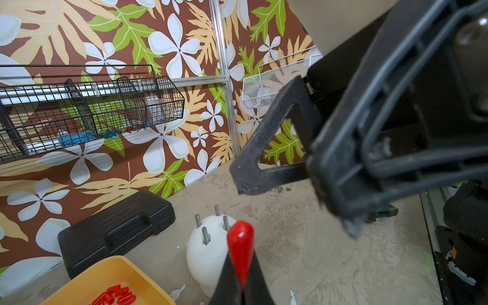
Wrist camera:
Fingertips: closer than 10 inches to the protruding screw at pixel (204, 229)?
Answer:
Yes
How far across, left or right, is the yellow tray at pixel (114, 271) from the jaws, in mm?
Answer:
Left 259 millimeters
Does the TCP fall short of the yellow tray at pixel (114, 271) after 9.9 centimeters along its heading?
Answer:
Yes
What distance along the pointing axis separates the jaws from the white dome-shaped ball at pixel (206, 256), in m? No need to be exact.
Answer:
0.11 meters
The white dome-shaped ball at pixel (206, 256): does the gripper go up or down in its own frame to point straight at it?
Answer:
Down
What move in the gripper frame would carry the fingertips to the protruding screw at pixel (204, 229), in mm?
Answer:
Left 64 millimeters, down 154 millimeters and forward 138 millimeters
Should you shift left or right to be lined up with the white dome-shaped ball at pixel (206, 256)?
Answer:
Left
